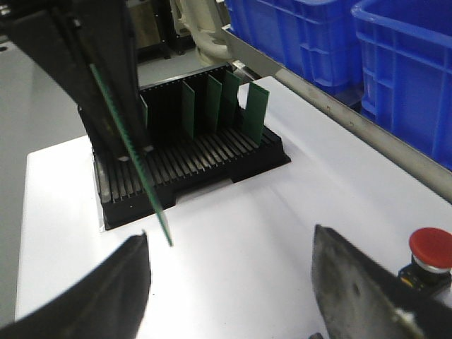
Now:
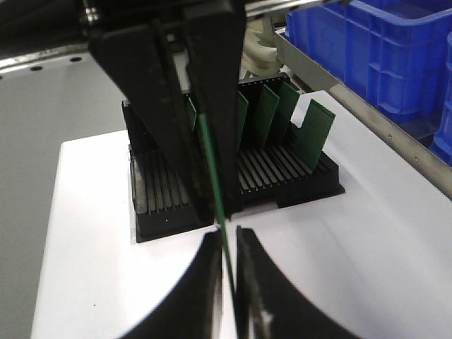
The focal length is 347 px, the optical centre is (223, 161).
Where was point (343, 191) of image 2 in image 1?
[289, 160]
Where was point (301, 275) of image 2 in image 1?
[255, 234]
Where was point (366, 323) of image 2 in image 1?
[311, 263]
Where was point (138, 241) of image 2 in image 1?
[106, 229]
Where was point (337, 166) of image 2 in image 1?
[279, 138]
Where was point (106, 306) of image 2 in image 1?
hidden
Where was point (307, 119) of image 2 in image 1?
[249, 100]
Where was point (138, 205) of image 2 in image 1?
[103, 196]
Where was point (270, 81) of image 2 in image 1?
[214, 71]
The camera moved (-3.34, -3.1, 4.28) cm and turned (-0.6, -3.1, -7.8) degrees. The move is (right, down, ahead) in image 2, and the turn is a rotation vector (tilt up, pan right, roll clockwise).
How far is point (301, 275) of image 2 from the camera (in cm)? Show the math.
In image 1: (255, 234)
Lens distortion: small
Corrected for the turn = (255, 234) rotated by (0.6, 3.1, 7.8) degrees = (264, 236)
Parallax in y = 236 - 275 = -39 px
Pixels from centre = 236 - 161 = 75 px
Depth = (focal length * move down - pixels from centre * move ahead) / parallax = (347 * (-3.1) - 75 * 4.28) / (-39) = (-1075.7 - 321) / (-39) = -1396.7 / (-39) = 35.8 cm
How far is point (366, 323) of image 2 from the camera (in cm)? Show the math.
In image 1: (311, 263)
Lens distortion: small
Corrected for the turn = (311, 263) rotated by (0.6, 3.1, 7.8) degrees = (316, 273)
Parallax in x = 316 - 366 = -50 px
Pixels from centre = 316 - 223 = 93 px
Depth = (focal length * move right - pixels from centre * move ahead) / parallax = (347 * (-3.34) - 93 * 4.28) / (-50) = (-1158.98 - 398.04) / (-50) = -1557.02 / (-50) = 31.1 cm
